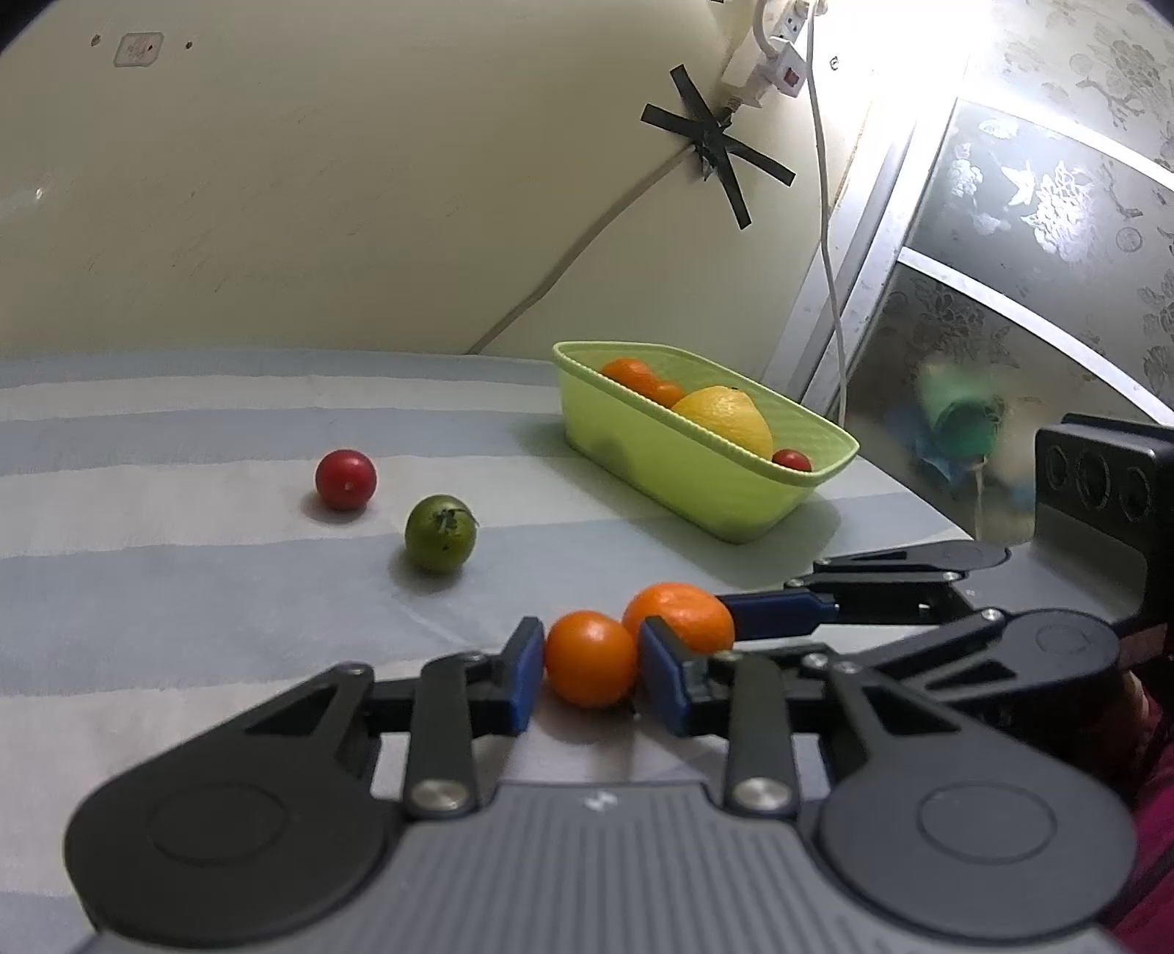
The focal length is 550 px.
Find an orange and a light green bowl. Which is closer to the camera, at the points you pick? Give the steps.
Orange: at (588, 654), depth ≈ 14.9 cm
Light green bowl: at (735, 494), depth ≈ 26.0 cm
Compare the depths: 14.9 < 26.0
Closer to the camera: orange
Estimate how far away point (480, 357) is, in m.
0.436
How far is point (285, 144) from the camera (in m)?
0.262
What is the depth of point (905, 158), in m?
0.531
